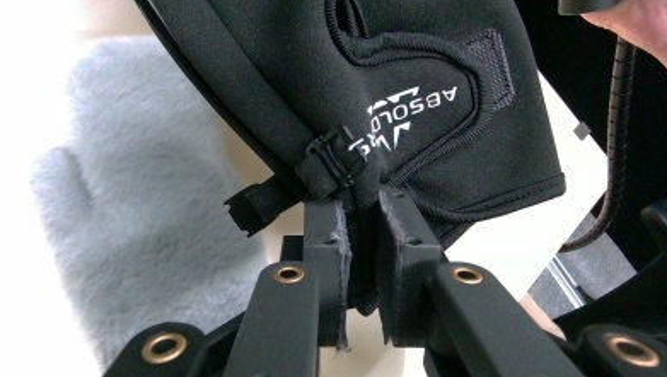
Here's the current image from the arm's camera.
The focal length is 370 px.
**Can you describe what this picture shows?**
A black gripper holds a black fabric glove with white lettering and a buckled strap above a pale surface, where a fuzzy light grey mitten-shaped item also lies.

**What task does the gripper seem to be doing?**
Picking up or moving a glove

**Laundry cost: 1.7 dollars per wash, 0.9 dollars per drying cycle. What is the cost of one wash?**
1.7 dollars

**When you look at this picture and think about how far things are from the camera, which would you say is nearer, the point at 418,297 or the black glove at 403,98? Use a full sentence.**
Comparing the point at 418,297 and the black glove at 403,98, the smaller distance from the camera belongs to the point at 418,297.

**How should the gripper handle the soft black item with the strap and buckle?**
Pinch a fold of the fabric firmly and lift it slowly so it doesn't slip or snag.

